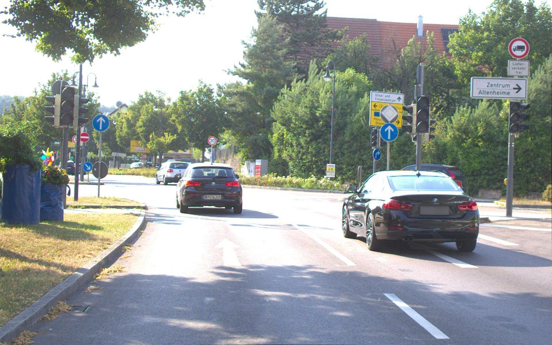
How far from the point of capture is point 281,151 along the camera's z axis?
62800mm

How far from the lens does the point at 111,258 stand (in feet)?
45.9

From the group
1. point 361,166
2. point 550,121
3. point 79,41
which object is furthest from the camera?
point 361,166

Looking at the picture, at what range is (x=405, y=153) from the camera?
2049 inches

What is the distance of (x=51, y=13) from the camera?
57.8 ft

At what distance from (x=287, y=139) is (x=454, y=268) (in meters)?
47.5

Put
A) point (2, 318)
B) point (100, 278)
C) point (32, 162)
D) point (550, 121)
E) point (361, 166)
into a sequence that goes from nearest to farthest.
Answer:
1. point (2, 318)
2. point (100, 278)
3. point (32, 162)
4. point (550, 121)
5. point (361, 166)

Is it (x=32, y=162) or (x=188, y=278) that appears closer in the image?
(x=188, y=278)

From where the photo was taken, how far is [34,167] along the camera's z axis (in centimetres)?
1970

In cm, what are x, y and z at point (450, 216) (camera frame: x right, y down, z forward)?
(282, 76, 1577)

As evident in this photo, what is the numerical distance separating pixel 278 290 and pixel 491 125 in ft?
126

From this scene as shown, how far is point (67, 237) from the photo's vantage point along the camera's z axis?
17.1 m

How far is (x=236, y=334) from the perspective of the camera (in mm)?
8579

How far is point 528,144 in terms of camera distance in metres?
46.9

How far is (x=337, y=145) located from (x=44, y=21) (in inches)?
1553

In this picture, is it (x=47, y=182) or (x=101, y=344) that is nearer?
(x=101, y=344)

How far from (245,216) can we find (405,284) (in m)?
14.6

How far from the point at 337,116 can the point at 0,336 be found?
4857 cm

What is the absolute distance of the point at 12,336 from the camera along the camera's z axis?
7813 mm

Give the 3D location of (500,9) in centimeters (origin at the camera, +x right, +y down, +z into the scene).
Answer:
(1537, -1076, 6678)

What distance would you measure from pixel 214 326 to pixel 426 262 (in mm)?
6847

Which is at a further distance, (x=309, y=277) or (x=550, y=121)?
(x=550, y=121)

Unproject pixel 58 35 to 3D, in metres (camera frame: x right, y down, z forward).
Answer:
(-3.99, -2.46, 18.26)
